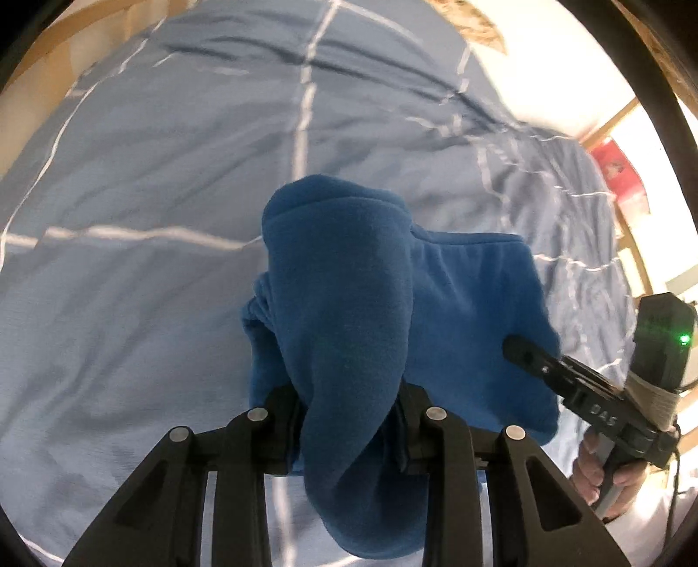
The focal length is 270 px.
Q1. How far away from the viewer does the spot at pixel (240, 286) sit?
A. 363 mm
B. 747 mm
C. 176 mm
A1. C

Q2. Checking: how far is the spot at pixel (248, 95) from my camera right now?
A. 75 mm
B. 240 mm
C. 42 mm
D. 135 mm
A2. B

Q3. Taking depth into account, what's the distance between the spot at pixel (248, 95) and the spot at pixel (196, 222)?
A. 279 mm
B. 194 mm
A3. B

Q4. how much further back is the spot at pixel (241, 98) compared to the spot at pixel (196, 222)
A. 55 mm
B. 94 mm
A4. A

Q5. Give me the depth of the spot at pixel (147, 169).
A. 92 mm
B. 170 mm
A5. B

